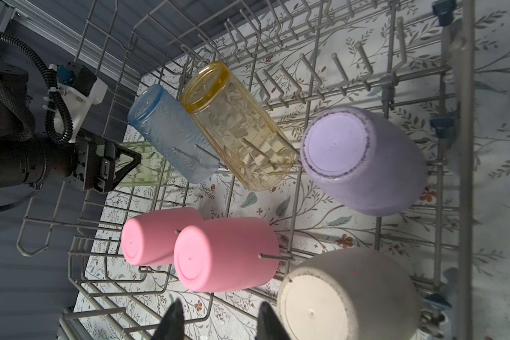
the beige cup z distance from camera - 145 mm
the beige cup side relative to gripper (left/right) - right
